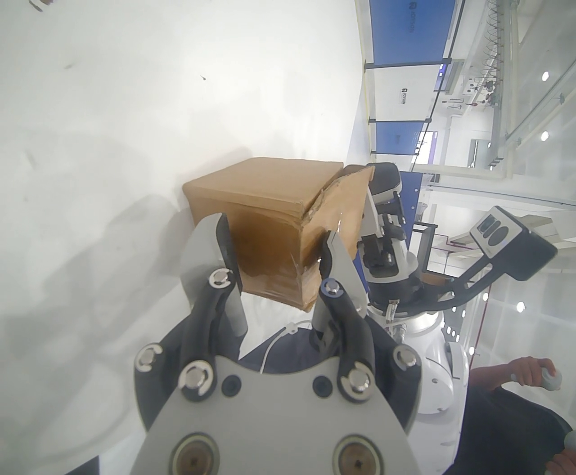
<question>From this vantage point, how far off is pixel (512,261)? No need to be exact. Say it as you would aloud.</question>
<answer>Fifteen centimetres.</answer>
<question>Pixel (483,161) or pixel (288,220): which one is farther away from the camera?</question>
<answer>Pixel (483,161).</answer>
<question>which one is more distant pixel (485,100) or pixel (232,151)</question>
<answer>Pixel (485,100).</answer>
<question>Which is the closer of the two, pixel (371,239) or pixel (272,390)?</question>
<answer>Pixel (272,390).</answer>
